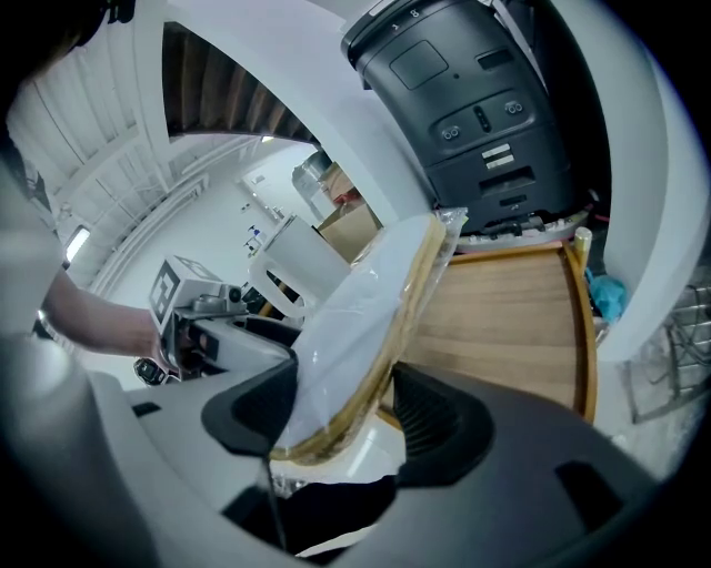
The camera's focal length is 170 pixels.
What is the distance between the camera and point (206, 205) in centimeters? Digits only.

226.3

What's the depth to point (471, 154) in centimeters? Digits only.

40.5

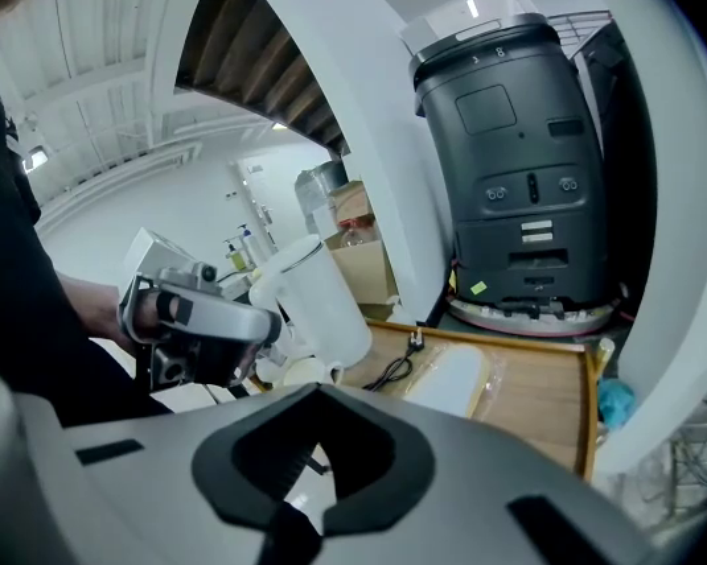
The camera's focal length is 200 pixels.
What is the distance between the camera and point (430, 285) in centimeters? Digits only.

86.8

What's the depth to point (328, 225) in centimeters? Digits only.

143.4

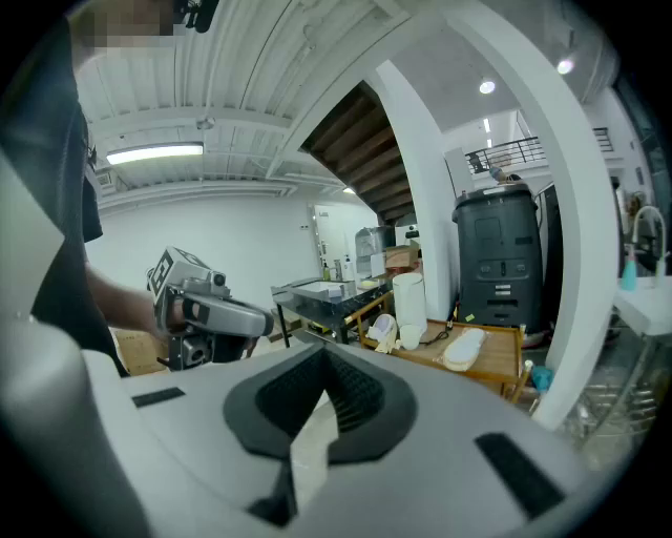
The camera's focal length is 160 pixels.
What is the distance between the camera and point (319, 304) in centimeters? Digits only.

80.8

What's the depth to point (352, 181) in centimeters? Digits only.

247.6

